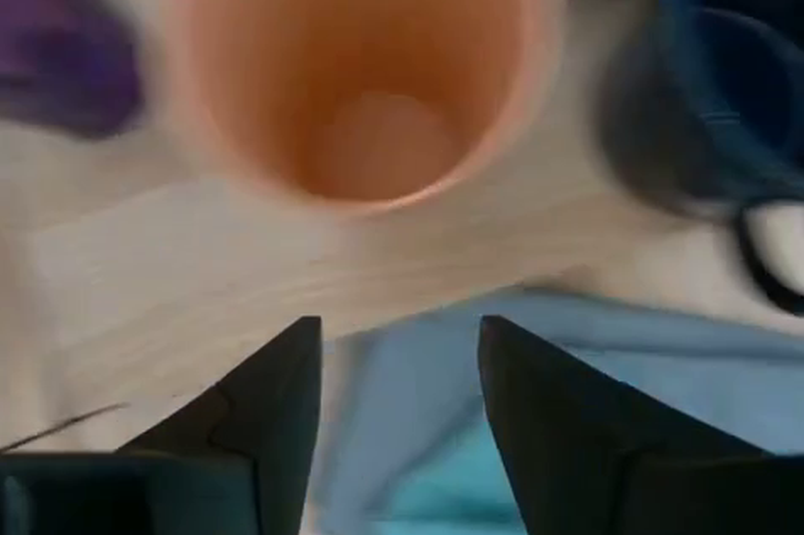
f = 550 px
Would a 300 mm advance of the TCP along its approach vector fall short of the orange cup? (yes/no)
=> no
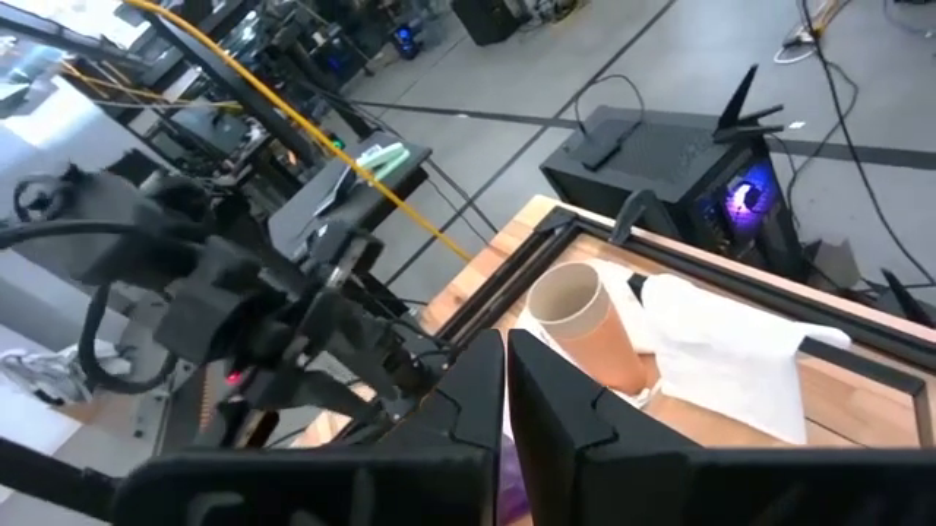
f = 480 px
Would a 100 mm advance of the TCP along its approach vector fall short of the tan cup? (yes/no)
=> yes
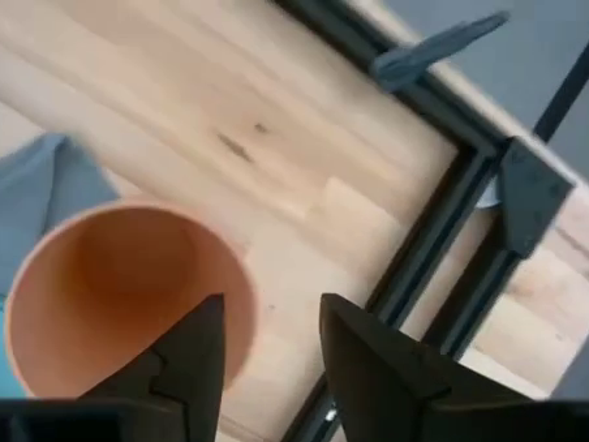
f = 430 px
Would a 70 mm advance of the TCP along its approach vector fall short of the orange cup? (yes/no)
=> yes
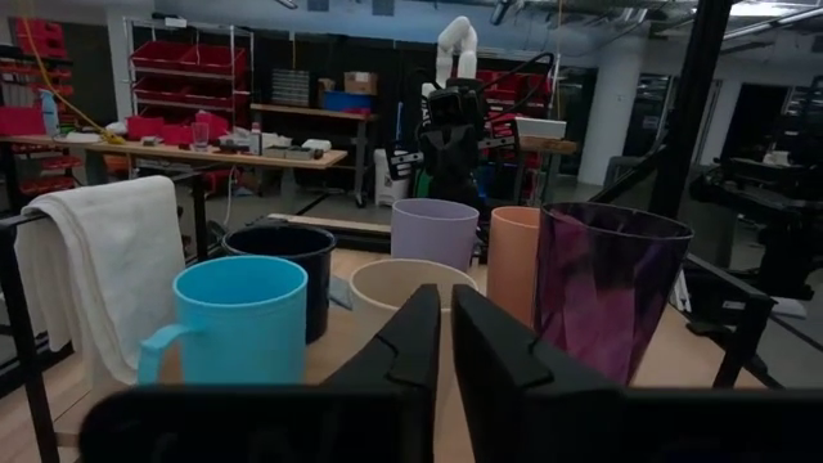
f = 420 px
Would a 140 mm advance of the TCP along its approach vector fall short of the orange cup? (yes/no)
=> yes
